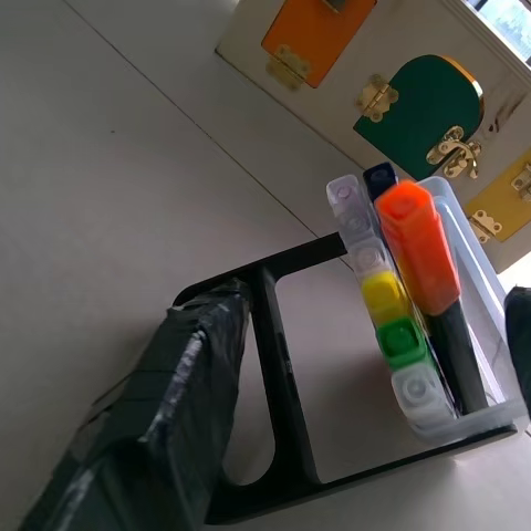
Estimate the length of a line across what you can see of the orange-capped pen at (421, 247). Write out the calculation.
True span ≈ 1.2 cm
Opposite edges: (395, 258), (444, 239)
Apparent span = √((444 − 395)² + (258 − 239)²) = 53 px
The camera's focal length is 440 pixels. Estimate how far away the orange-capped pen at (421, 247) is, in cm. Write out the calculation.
Depth = focal length × true span ÷ apparent span = 440 × 1.2 ÷ 53 = 10.0 cm
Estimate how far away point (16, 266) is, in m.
0.139
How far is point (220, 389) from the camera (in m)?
0.079
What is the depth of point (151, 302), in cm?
16.1
